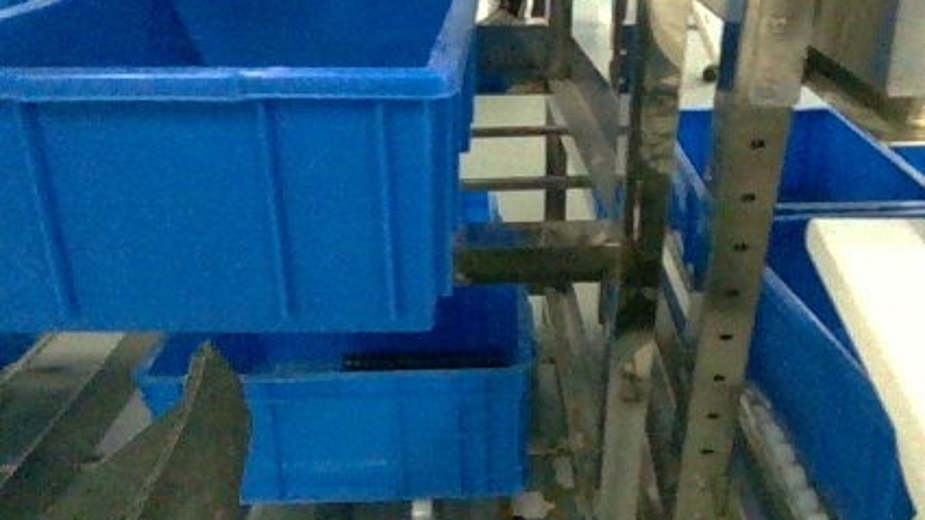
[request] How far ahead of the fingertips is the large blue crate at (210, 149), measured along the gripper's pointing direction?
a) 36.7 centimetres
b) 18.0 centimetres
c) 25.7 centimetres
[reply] a
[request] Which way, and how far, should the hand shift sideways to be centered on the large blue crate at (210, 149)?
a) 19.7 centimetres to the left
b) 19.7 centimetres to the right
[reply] a
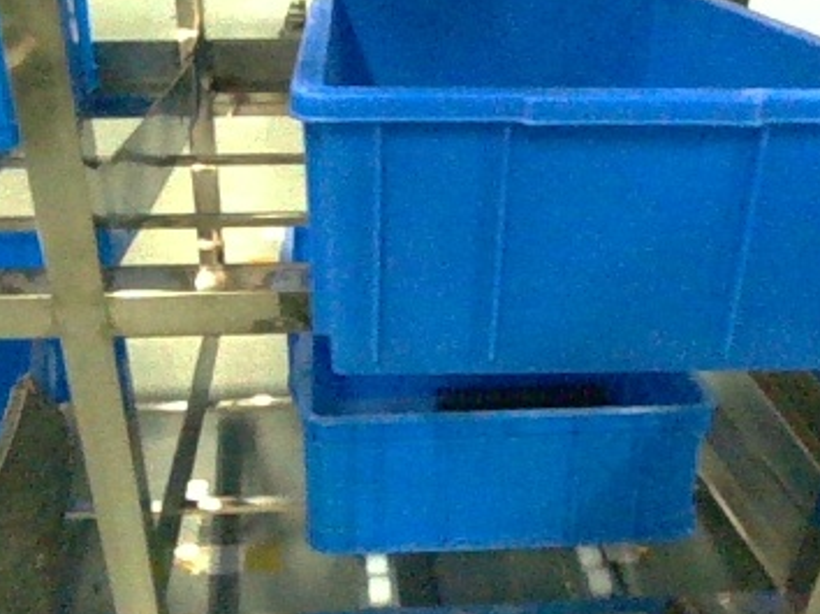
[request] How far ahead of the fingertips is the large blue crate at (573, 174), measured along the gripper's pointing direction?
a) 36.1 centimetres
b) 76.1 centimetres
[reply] a
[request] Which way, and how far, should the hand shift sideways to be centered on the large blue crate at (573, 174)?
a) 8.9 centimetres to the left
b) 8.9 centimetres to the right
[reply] b
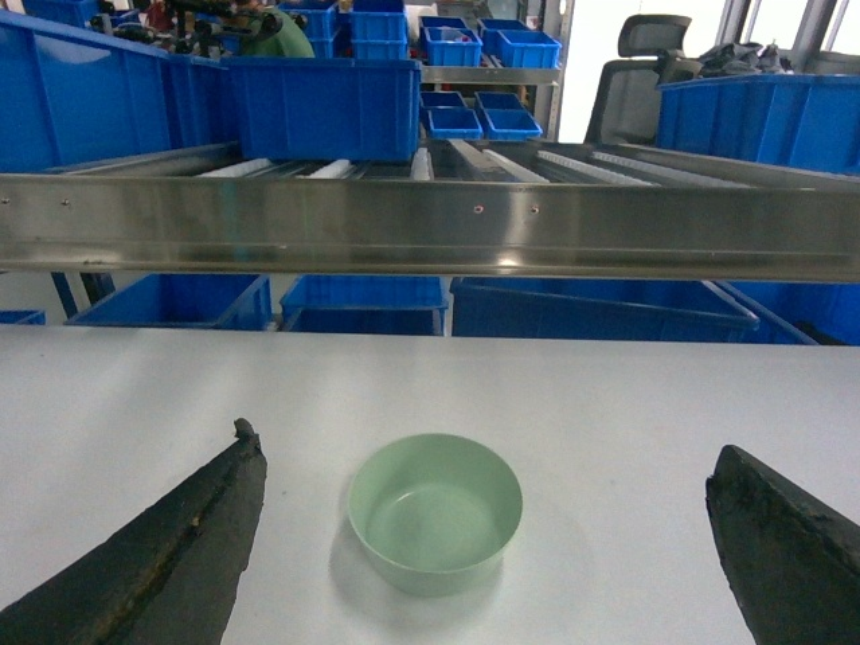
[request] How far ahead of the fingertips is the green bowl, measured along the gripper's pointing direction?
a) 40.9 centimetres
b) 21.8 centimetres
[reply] b
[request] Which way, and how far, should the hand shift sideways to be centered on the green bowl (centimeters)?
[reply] 2.0 centimetres to the left.
